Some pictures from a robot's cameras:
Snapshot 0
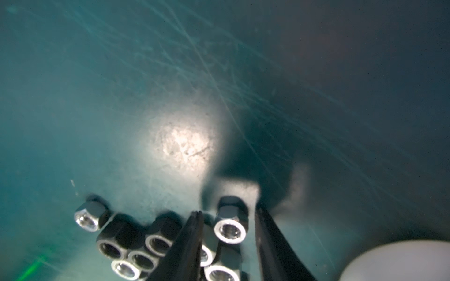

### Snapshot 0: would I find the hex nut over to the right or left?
left

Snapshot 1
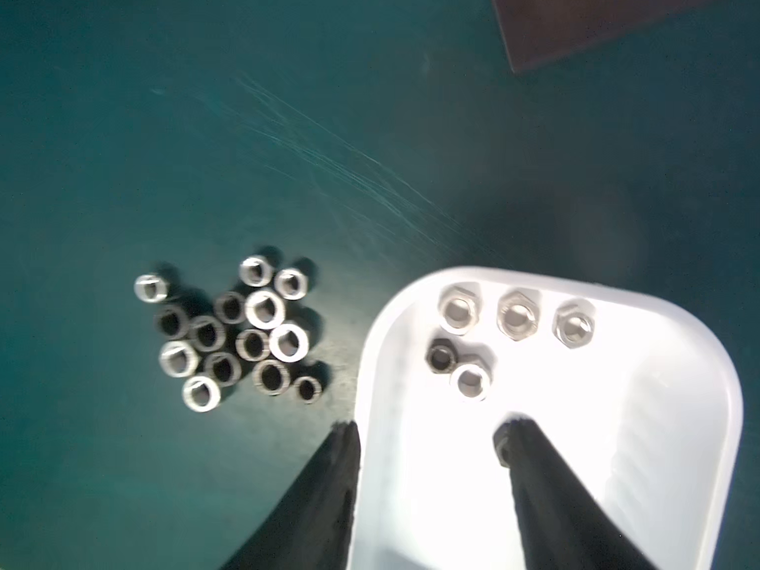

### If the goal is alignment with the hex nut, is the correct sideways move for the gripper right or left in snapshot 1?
right

